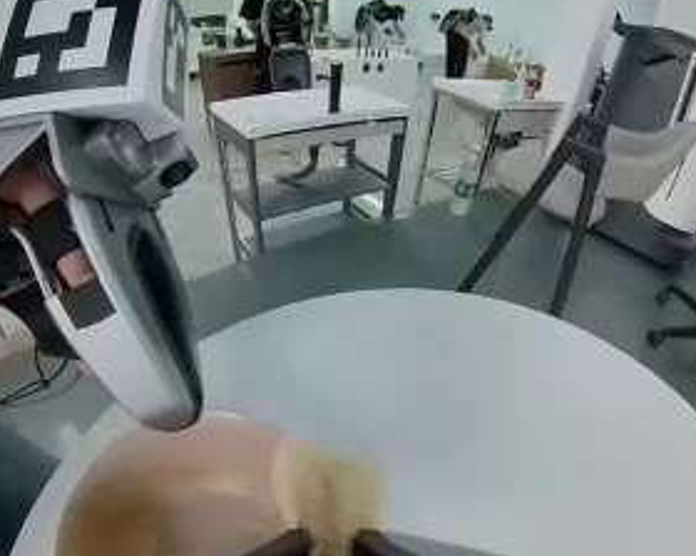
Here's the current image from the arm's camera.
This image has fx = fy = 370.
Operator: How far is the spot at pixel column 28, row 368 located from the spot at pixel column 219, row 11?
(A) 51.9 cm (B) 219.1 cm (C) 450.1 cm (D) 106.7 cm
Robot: C
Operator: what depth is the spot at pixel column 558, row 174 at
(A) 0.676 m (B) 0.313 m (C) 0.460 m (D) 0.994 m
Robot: D
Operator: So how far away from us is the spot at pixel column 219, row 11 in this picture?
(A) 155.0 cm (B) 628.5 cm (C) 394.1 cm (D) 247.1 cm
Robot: C
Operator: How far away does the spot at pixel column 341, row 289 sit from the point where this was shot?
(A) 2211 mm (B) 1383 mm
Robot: B
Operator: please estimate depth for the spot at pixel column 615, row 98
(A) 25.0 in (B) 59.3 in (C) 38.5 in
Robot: B
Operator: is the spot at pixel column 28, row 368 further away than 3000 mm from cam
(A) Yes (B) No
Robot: B
